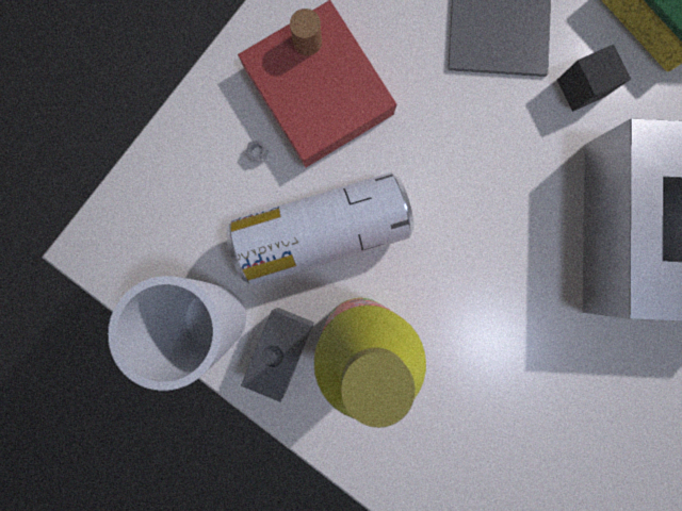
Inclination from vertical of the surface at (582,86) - 0°
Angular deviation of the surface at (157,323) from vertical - 5°
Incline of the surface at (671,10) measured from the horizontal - 1°
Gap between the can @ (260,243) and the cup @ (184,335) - 1.4cm
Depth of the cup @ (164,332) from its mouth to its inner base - 8.9cm
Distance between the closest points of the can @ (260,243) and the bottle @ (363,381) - 3.3cm
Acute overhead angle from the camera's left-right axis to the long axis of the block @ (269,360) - 68°
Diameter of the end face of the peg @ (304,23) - 2.3cm
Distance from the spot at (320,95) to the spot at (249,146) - 7.1cm
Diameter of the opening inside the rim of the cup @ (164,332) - 5.8cm
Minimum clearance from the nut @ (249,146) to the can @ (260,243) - 4.9cm
